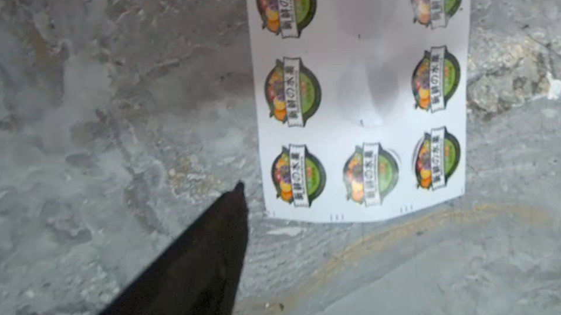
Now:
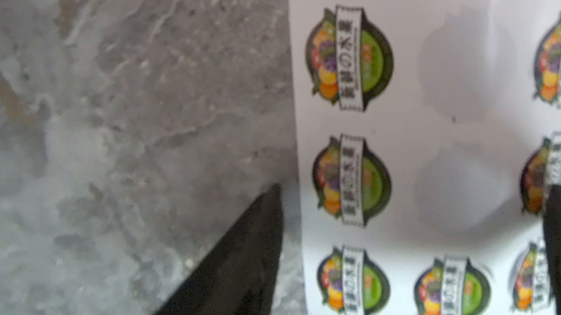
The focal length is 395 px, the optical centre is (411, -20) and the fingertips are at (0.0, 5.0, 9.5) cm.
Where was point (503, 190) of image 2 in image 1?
[400, 90]
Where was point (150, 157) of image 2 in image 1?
[143, 85]
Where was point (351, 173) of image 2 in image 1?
[292, 86]
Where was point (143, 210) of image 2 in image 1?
[137, 129]
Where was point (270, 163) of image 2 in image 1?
[233, 85]
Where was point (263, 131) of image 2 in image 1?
[227, 60]
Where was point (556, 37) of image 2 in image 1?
out of view
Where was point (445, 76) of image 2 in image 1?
[351, 8]
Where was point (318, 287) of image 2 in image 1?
[273, 183]
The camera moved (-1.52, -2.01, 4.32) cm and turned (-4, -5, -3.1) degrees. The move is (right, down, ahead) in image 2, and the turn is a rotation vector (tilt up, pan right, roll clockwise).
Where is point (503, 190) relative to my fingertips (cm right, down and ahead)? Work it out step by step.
Same point in image 1: (400, 90)
Lens distortion: small
With the camera's turn undone = (400, 90) rotated by (4, 5, 3.1) degrees = (429, 61)
Disparity in y = 61 − 190 = -129 px
Pixels from centre = 61 − (-20) = 81 px
Depth = (focal length × move down − pixels from centre × move ahead) ÷ disparity = (395 × (-2.01) − 81 × 4.32) ÷ (-129) = (-793.95 − 349.92) ÷ (-129) = -1143.87 ÷ (-129) = 8.9 cm
Right of the camera ≈ 2.1 cm
Down from the camera ≈ 4.4 cm
From the fingertips = (right, down, depth) − fingertips = (2.1, 4.4, 8.9) − (0.0, 5.0, 9.5) = (2.1, -0.6, -0.6) cm
Would closing now pinch that exact spot? maybe
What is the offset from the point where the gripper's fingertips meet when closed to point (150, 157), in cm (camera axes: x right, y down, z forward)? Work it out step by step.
Same point in image 1: (143, 85)
Lens distortion: small
With the camera's turn undone = (143, 85) rotated by (4, 5, 3.1) degrees = (190, 39)
Disparity in y = 39 − 157 = -118 px
Pixels from centre = 39 − (-20) = 59 px
Depth = (focal length × move down − pixels from centre × move ahead) ÷ disparity = (395 × (-2.01) − 59 × 4.32) ÷ (-118) = (-793.95 − 254.88) ÷ (-118) = -1048.83 ÷ (-118) = 8.9 cm
Right of the camera ≈ -5.9 cm
Down from the camera ≈ 3.7 cm
From the fingertips = (right, down, depth) − fingertips = (-5.9, 3.7, 8.9) − (0.0, 5.0, 9.5) = (-5.9, -1.3, -0.6) cm
Would closing now pinch that exact spot? no
